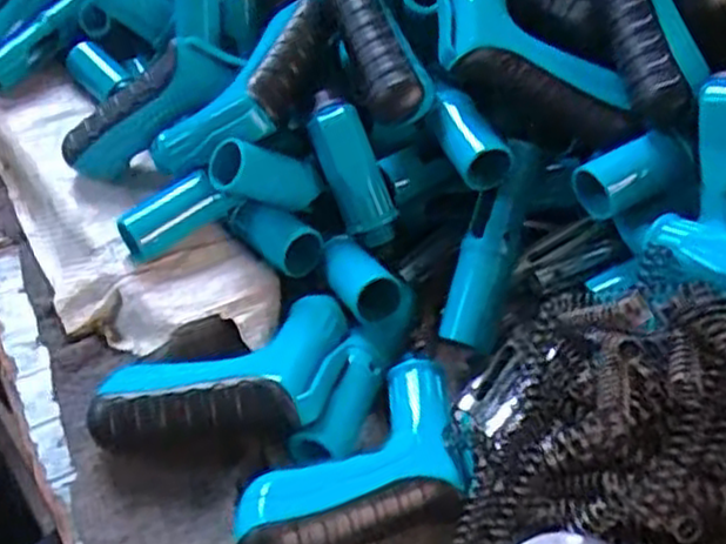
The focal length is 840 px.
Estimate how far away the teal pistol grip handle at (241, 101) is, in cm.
51.3
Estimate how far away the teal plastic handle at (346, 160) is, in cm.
49.4
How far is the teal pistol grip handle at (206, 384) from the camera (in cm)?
43.5
